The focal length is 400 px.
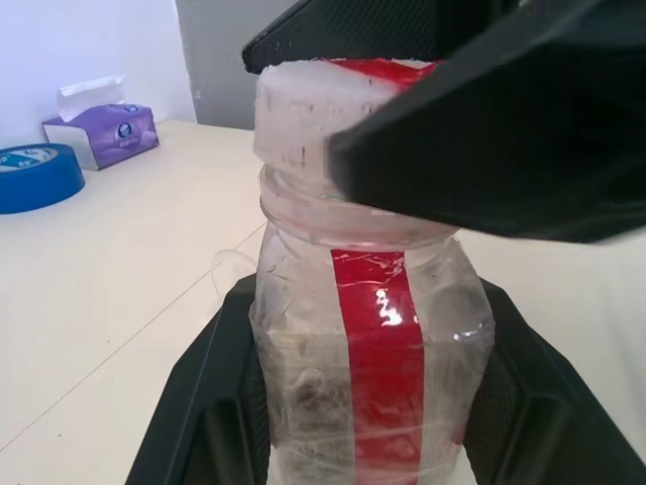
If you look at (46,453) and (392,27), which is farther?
(46,453)

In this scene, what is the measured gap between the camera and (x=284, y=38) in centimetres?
7.3

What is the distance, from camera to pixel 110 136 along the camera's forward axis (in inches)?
22.31

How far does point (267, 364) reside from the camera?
6.3cm

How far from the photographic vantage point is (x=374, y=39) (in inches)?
2.66

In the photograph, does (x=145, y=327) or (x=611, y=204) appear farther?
(x=145, y=327)

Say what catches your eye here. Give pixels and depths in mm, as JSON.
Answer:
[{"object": "bottle", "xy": [369, 353], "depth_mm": 58}]

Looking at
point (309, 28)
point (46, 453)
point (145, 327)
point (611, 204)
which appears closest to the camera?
point (611, 204)

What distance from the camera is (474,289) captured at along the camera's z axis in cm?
6.5

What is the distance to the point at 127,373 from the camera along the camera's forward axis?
25.2 cm

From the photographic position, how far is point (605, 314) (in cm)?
27.5

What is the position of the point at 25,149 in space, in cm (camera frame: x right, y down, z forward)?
(-39.4, -12.6, 52.1)

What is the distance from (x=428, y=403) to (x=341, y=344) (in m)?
0.02

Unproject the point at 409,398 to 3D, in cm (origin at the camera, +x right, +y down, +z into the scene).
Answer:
(1.3, 2.4, 6.0)

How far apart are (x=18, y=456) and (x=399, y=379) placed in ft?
0.80

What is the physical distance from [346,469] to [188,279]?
29.1 cm

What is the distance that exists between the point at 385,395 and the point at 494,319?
0.071 feet

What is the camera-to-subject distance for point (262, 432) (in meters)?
0.07
